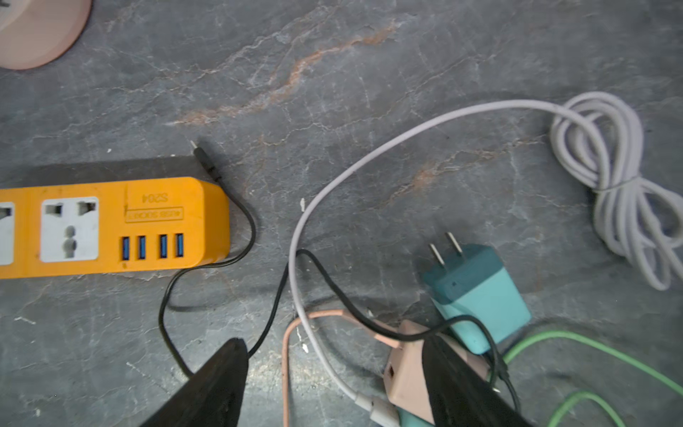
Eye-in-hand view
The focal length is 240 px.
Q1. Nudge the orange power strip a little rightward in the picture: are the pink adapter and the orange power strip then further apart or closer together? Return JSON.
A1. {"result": "closer together"}

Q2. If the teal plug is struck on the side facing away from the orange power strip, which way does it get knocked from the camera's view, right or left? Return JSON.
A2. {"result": "left"}

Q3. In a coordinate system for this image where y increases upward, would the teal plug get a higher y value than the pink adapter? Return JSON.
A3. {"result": "yes"}

